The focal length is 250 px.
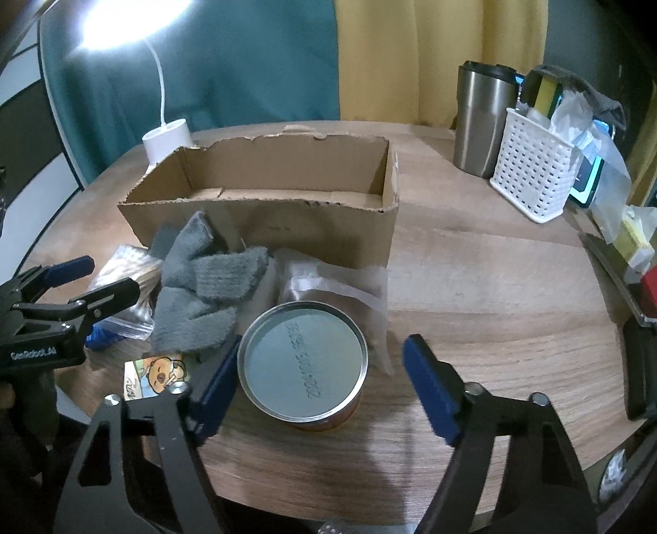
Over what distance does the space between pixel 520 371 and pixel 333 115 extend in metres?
0.533

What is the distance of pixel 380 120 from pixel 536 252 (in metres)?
0.403

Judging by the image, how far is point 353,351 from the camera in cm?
10.3

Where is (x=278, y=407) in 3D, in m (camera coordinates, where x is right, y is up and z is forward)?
(-0.019, -0.056, 0.090)

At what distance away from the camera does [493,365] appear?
139 millimetres

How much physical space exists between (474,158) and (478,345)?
0.265 m

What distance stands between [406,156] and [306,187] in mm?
175

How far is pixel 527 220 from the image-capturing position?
0.234 meters

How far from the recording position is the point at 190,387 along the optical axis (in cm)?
6.9

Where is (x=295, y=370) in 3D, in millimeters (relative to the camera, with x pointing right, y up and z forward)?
(-13, -42, 99)

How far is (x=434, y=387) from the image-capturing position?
0.076 metres

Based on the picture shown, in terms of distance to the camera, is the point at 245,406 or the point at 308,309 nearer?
the point at 308,309

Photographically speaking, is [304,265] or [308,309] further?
[304,265]

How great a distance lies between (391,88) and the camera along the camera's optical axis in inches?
15.21

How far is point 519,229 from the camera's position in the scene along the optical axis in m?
0.225

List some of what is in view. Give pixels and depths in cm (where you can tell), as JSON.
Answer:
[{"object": "open cardboard box", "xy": [263, 230], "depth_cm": 17.5}, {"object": "small cartoon card pack", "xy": [158, 376], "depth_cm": 12.4}, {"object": "tin can", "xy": [304, 357], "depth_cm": 10.3}, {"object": "steel tumbler", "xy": [481, 119], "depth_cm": 23.8}, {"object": "white perforated basket", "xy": [534, 173]}, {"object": "clear plastic bag", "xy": [329, 279]}]

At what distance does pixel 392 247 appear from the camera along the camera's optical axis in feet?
0.711

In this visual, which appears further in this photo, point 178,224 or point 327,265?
point 178,224
